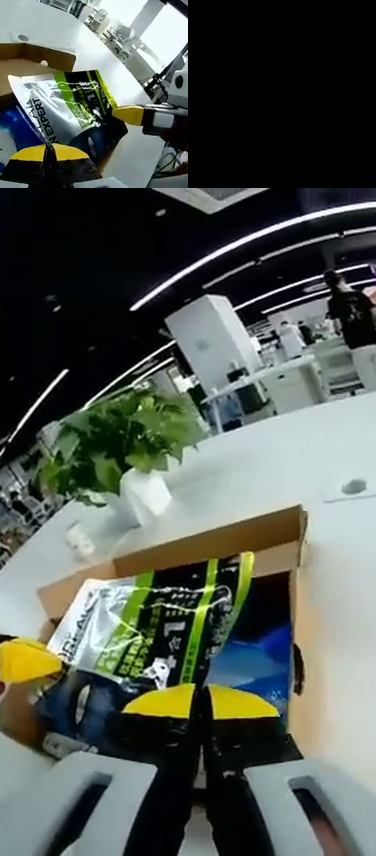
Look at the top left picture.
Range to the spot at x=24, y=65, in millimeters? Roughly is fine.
Approximately 269 mm
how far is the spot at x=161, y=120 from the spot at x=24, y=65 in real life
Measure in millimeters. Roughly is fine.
Approximately 271 mm
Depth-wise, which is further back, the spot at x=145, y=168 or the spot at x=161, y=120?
The spot at x=145, y=168
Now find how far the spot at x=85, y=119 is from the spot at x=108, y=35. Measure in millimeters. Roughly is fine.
Approximately 4783 mm
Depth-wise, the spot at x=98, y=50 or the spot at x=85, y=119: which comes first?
The spot at x=85, y=119
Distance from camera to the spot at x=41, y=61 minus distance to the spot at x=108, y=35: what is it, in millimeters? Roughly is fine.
Approximately -4213 mm
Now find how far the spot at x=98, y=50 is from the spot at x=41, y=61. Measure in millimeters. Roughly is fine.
Approximately 560 mm
